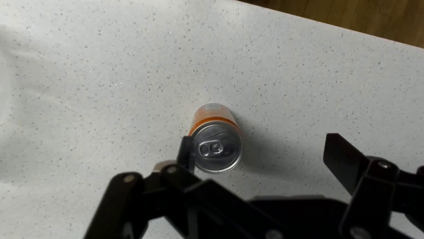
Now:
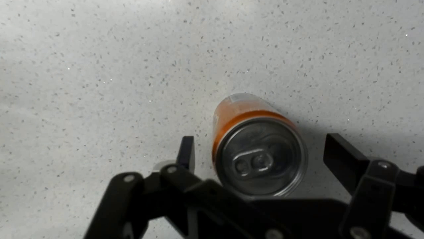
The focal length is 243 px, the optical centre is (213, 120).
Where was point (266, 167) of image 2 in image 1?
[219, 151]
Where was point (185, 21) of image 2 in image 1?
[179, 48]
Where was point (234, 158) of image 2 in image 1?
[200, 144]
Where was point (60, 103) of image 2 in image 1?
[81, 96]
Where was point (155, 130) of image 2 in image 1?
[149, 123]
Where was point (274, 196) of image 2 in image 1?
[221, 171]
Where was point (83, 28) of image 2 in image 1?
[106, 44]
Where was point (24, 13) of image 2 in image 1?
[63, 28]
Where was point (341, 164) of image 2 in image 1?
on the gripper
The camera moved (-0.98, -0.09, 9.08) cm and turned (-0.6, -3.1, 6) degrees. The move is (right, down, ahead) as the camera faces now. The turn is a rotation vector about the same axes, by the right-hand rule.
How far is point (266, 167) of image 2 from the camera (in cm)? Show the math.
Match in image 1: (219, 151)
Lens distortion: small
Without the rotation = (219, 151) rotated by (0.6, 3.1, -6) degrees = (235, 147)
Disparity in x = 235 - 266 = -31 px
Pixels from centre = 235 - 213 = 22 px
Depth = (focal length * move right - pixels from centre * move ahead) / disparity = (243 * (-0.98) - 22 * 9.08) / (-31) = (-238.14 - 199.76) / (-31) = -437.9 / (-31) = 14.1 cm
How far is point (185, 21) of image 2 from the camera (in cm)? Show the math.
Match in image 1: (179, 48)
Lens distortion: small
Without the rotation = (179, 48) rotated by (0.6, 3.1, -6) degrees = (185, 49)
Disparity in y = 49 - 21 = 28 px
Pixels from centre = 49 - 120 = -71 px
Depth = (focal length * move down - pixels from centre * move ahead) / disparity = (243 * (-0.09) - (-71) * 9.08) / 28 = (-21.87 - (-644.68)) / 28 = 622.81 / 28 = 22.2 cm
